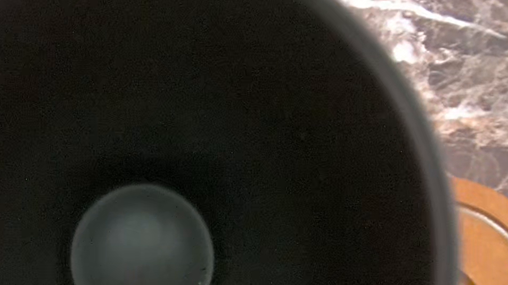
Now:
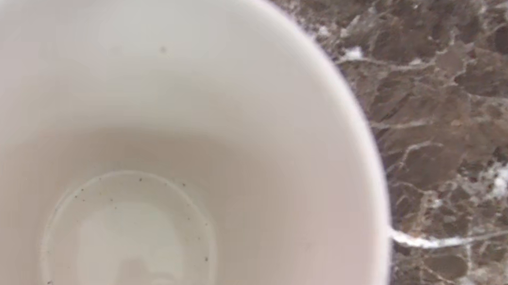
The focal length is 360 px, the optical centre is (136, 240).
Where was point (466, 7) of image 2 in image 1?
out of view
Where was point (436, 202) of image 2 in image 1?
out of view
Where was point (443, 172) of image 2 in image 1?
out of view
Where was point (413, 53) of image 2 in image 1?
out of view
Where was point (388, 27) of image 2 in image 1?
out of view
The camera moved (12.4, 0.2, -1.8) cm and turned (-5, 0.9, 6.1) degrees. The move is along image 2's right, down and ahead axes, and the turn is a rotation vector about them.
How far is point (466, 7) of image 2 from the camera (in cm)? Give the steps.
Match in image 1: out of view, so can't triangulate
Depth ≈ 18.3 cm
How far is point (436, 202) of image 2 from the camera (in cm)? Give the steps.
Match in image 1: out of view, so can't triangulate
Depth ≈ 18.0 cm
